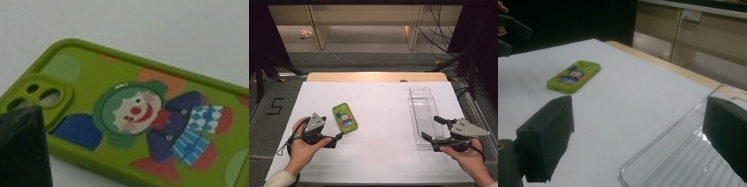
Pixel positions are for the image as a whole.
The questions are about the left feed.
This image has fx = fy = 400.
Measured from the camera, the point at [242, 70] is 244 millimeters away.
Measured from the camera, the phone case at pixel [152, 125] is 220 millimeters away.
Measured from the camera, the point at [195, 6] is 293 millimeters away.
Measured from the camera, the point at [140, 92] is 237 millimeters away.
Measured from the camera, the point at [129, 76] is 248 millimeters away.
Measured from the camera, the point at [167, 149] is 208 millimeters away.
